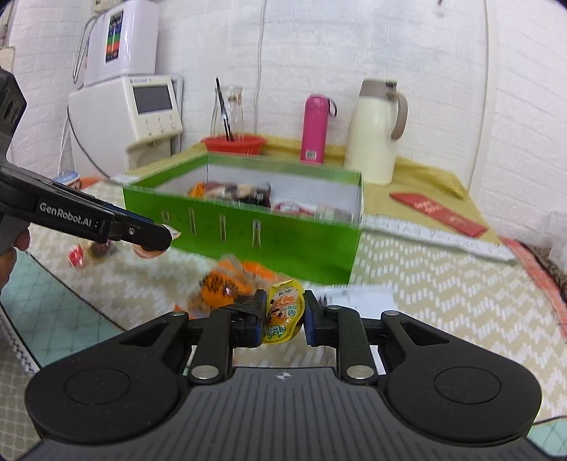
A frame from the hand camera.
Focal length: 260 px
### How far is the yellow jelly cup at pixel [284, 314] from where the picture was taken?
12.5 centimeters.

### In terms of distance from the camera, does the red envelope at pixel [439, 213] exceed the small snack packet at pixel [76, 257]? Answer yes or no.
Yes.

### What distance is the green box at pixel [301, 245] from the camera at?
24.0 centimeters.

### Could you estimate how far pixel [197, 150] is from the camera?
80.4 centimeters.

